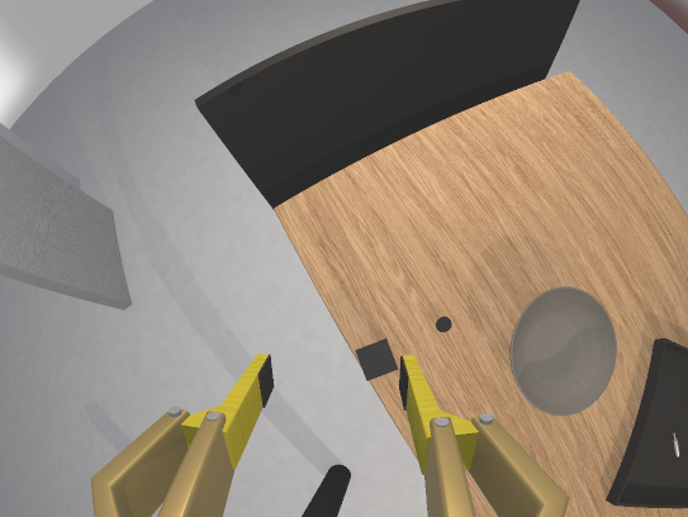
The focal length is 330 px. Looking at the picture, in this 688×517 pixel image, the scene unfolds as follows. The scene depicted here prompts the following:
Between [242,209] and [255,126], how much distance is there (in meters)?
1.016

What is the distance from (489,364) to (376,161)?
0.386 m

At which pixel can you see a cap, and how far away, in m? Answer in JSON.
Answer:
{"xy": [444, 325], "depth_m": 0.451}

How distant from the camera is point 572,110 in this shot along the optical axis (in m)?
0.547

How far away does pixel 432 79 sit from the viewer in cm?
53.7

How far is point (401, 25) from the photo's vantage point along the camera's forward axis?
396 mm

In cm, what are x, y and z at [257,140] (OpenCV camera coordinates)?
(-13.6, -18.5, 47.9)

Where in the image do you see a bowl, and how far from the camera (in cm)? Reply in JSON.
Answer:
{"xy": [563, 351], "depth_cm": 41.8}

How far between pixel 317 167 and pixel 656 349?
0.737 meters

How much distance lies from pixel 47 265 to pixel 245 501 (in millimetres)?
1217

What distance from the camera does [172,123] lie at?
168.1 cm

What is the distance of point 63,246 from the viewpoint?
103.5 cm

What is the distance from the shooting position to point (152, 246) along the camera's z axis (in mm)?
1439

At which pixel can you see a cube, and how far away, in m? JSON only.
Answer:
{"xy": [376, 359], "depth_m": 0.420}

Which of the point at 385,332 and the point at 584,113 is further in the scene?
the point at 584,113

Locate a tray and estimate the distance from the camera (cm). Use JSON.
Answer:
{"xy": [681, 418], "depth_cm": 32.8}

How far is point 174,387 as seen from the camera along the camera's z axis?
1.221 metres

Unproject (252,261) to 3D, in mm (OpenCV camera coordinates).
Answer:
(-381, 11, 1332)

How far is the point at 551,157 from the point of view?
520mm

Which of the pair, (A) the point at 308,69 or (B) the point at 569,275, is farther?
(B) the point at 569,275
